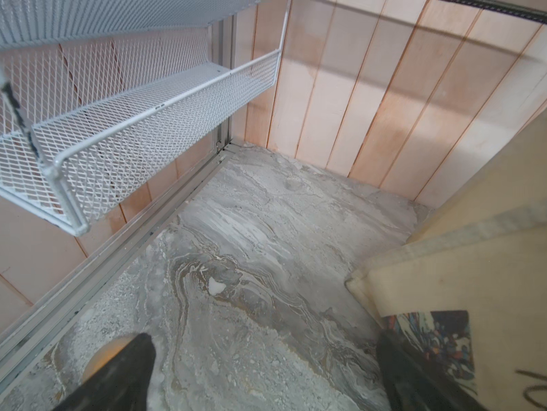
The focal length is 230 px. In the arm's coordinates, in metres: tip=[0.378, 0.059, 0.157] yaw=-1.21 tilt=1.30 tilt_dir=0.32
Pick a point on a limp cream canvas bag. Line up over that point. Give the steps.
Limp cream canvas bag: pixel (530, 231)
Spot straight below the gripper: (242, 408)
Gap right in the picture: about 0.144 m
Gap up in the picture: about 0.051 m
Picture right, in the arm's axes = (cos(yaw), sin(yaw)) = (cos(-1.21), sin(-1.21)) = (0.353, -0.936)
Picture up, in the arm's axes = (-sin(yaw), cos(yaw)) = (0.936, 0.353)
Move = gap right * picture right + gap up * picture up = 0.144 * (0.353, -0.936) + 0.051 * (0.936, 0.353) = (0.099, -0.117) m
New position = tip + move = (0.378, 0.059) + (0.099, -0.117) = (0.477, -0.058) m
Length of the move = sqrt(0.099^2 + (-0.117)^2) = 0.153 m
Lined up to begin with (within 0.02 m)? 0.153 >= 0.02, so no
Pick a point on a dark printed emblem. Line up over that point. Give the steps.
Dark printed emblem: pixel (441, 338)
Spot straight below the gripper: (242, 408)
Gap right in the picture: about 0.124 m
Gap up in the picture: about 0.023 m
Picture right, in the arm's axes = (cos(yaw), sin(yaw)) = (cos(-1.21), sin(-1.21)) = (0.353, -0.936)
Picture up, in the arm's axes = (-sin(yaw), cos(yaw)) = (0.936, 0.353)
Move = gap right * picture right + gap up * picture up = 0.124 * (0.353, -0.936) + 0.023 * (0.936, 0.353) = (0.065, -0.108) m
New position = tip + move = (0.378, 0.059) + (0.065, -0.108) = (0.443, -0.049) m
Length of the move = sqrt(0.065^2 + (-0.108)^2) = 0.126 m
Lined up to begin with (within 0.02 m)? 0.126 >= 0.02, so no
